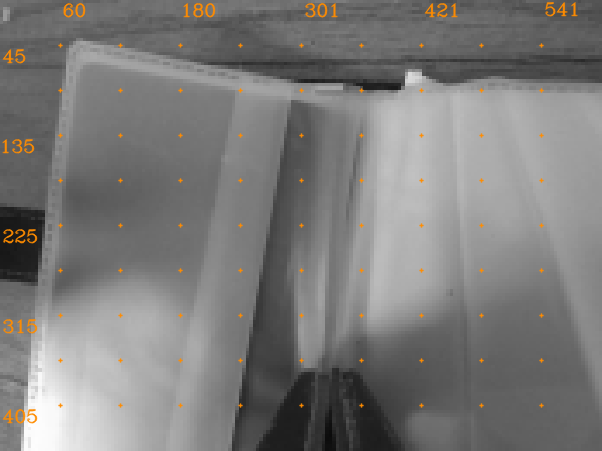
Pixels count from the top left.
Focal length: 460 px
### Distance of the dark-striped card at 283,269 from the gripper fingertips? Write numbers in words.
three centimetres

